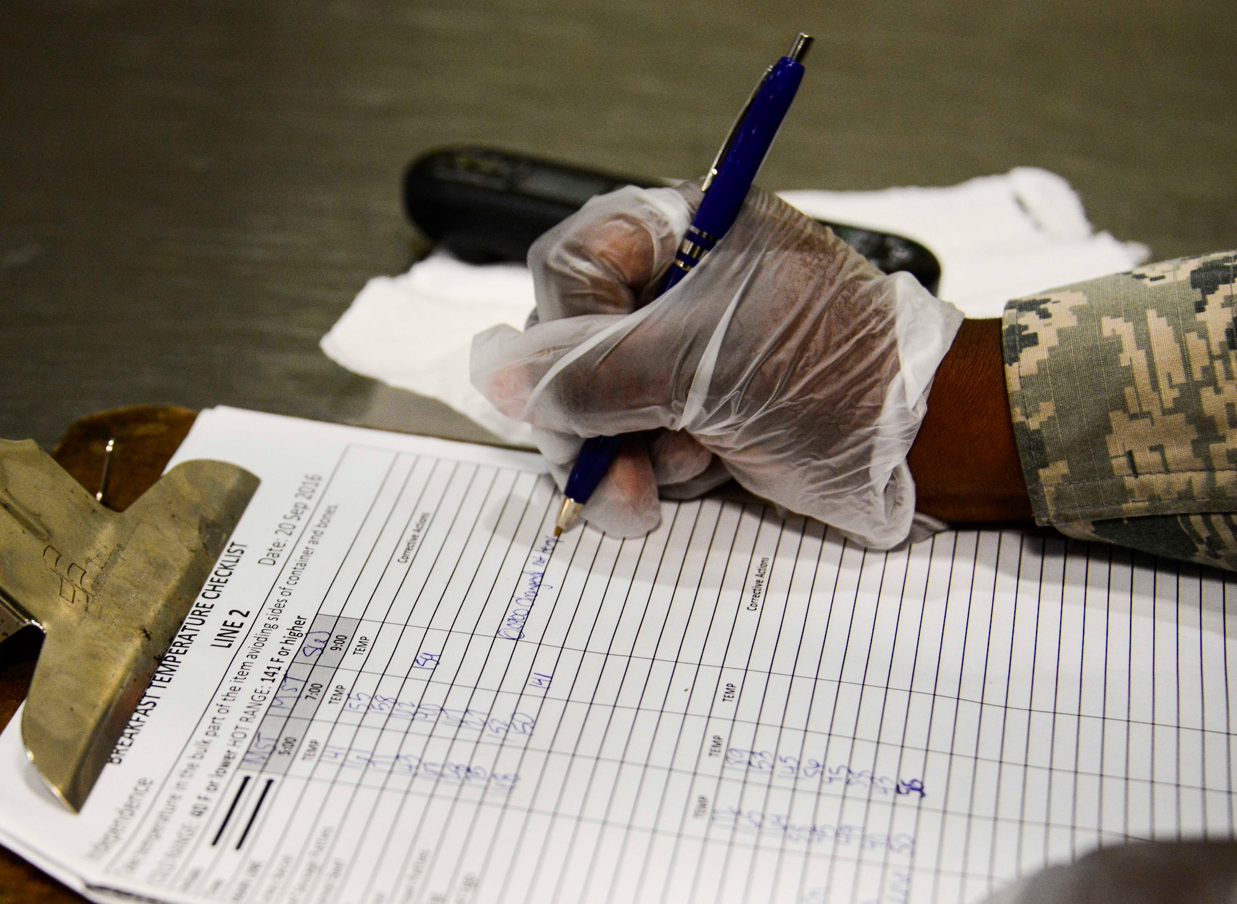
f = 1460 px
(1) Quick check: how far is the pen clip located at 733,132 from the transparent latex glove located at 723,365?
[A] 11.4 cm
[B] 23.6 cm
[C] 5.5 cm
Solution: [C]
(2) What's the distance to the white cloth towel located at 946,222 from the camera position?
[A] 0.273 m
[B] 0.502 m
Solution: [B]
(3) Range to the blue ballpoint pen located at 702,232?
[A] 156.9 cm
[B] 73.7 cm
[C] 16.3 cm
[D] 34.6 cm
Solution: [D]
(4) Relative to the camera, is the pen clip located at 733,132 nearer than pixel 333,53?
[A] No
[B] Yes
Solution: [B]
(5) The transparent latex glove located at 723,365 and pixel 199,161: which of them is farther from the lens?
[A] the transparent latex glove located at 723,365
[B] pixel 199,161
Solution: [B]
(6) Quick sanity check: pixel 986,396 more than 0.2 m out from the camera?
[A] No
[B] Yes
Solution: [B]
